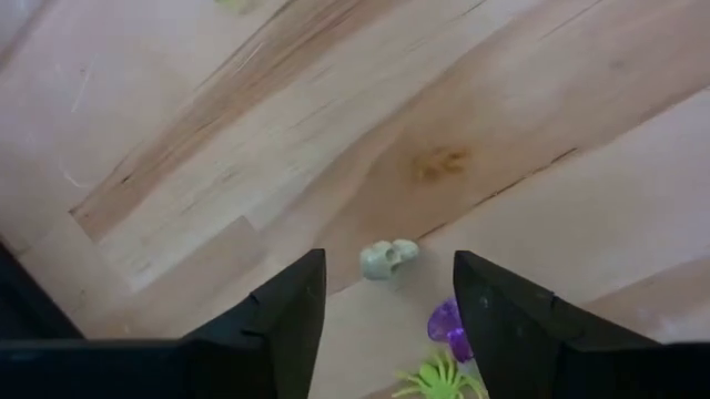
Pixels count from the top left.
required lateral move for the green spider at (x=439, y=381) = right
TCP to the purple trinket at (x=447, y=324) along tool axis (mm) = 8
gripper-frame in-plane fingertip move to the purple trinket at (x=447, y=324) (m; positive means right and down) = [0.021, 0.028]
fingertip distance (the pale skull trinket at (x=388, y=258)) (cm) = 1.3
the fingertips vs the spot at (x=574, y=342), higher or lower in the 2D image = higher
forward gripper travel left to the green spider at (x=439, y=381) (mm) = 7
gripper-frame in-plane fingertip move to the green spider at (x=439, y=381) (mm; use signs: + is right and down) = [20, 53]
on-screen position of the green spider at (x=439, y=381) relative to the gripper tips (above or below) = below
